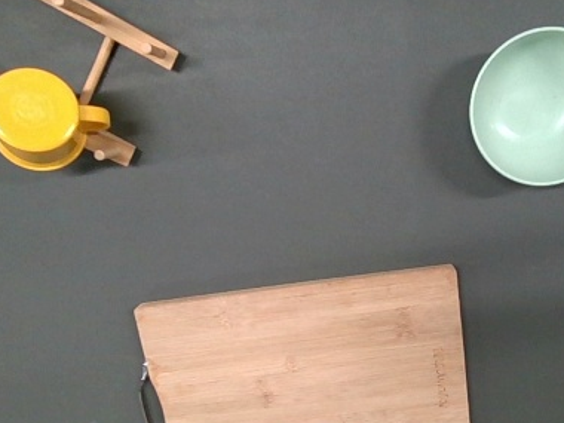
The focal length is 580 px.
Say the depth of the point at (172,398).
24.4 inches
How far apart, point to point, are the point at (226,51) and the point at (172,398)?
14.2 inches
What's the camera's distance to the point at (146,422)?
25.1 inches
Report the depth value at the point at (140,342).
24.5 inches
